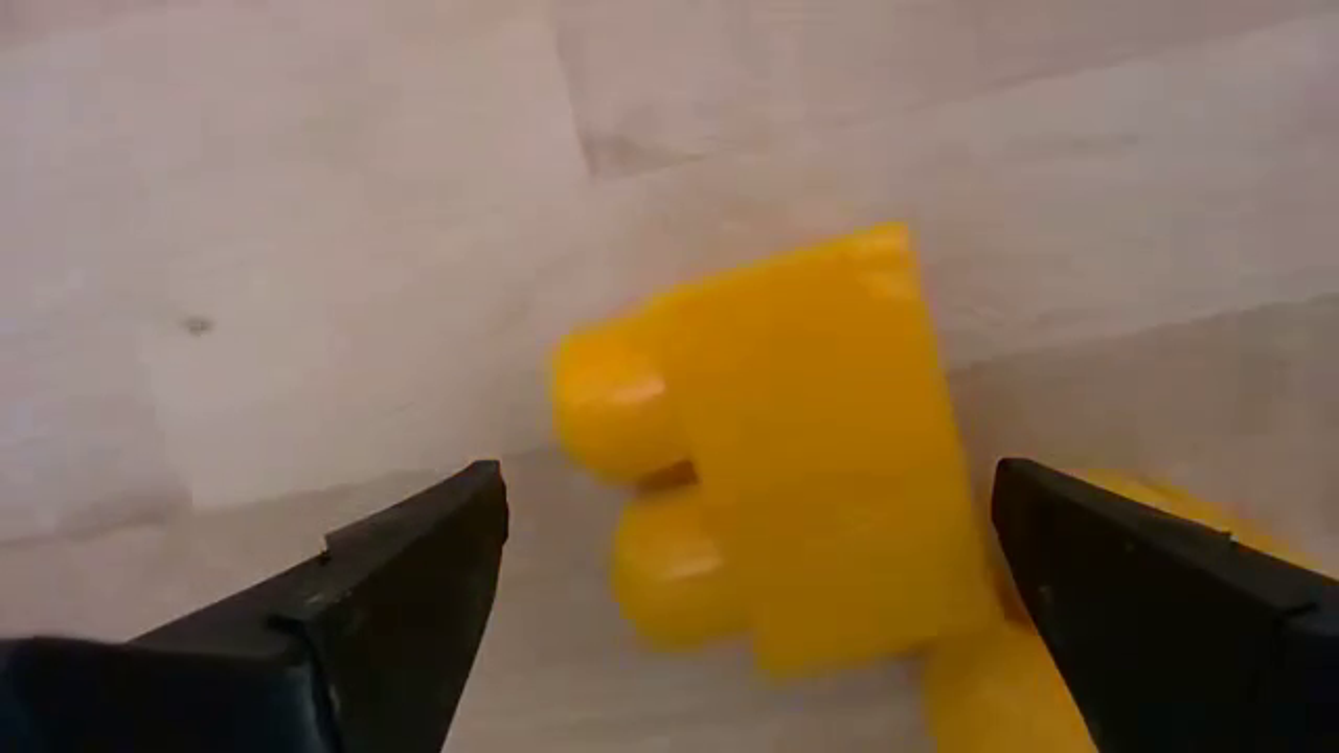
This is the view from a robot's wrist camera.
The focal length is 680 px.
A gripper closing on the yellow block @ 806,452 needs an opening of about six centimetres.
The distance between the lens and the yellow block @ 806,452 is ten centimetres.
